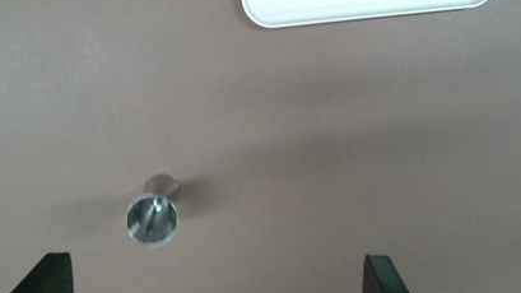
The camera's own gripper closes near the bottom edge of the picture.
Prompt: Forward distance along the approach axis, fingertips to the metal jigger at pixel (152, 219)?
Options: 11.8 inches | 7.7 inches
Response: 11.8 inches

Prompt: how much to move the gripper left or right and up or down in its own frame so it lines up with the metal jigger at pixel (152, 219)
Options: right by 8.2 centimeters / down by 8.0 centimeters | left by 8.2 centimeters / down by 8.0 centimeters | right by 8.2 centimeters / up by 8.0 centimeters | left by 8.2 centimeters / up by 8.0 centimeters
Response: left by 8.2 centimeters / down by 8.0 centimeters

